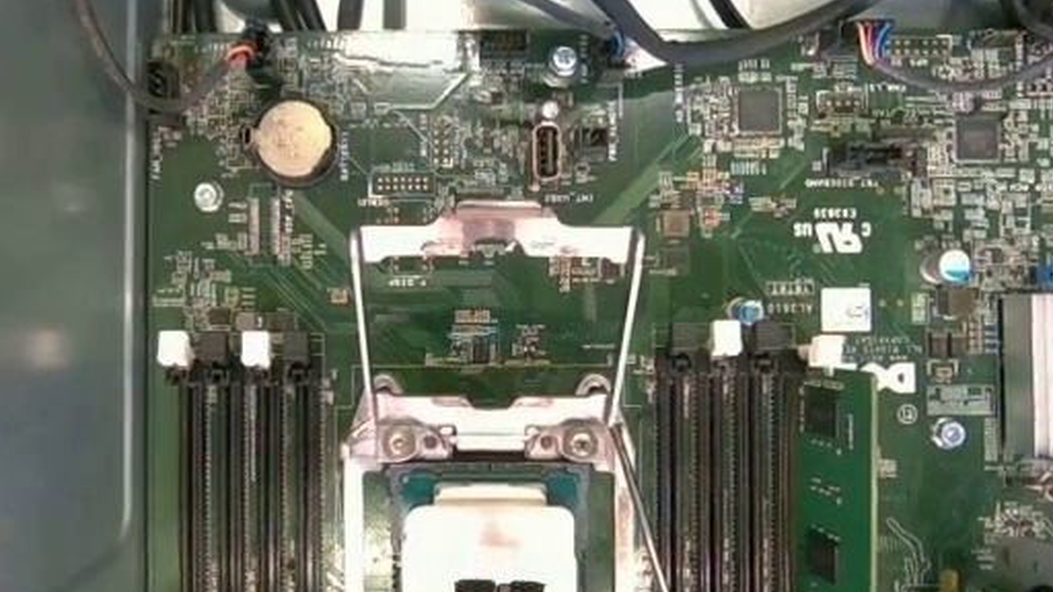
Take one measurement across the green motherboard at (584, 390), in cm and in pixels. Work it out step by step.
Actual span ≈ 22.9 cm
Edges: (148, 379), (1046, 403)
Span in pixels = √((1046 - 148)² + (403 - 379)²) = 898 px
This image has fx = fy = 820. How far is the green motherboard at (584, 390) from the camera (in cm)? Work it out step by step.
Distance from the camera = focal length · actual span / span in pixels = 820 · 22.9 / 898 = 20.9 cm
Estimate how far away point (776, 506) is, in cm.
20.9
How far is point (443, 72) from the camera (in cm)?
21.7
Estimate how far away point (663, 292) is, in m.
0.21
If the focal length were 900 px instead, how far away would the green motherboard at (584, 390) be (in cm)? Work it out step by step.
Distance from the camera = focal length · actual span / span in pixels = 900 · 22.9 / 898 = 23.0 cm
